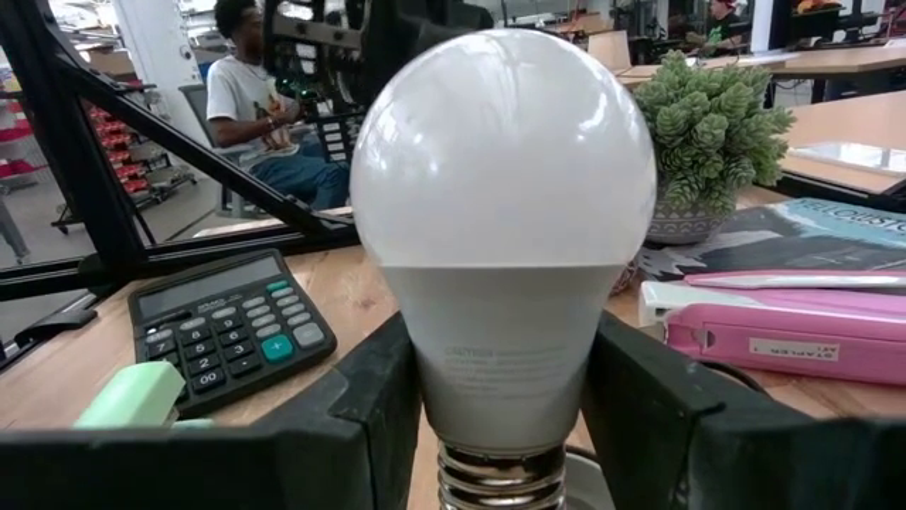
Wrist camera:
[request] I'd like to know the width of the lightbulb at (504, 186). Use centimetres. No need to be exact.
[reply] 5 centimetres
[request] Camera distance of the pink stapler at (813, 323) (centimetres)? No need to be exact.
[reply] 22 centimetres
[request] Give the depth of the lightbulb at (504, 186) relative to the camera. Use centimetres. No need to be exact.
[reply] 7 centimetres
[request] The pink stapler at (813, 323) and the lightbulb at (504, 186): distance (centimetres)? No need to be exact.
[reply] 23 centimetres
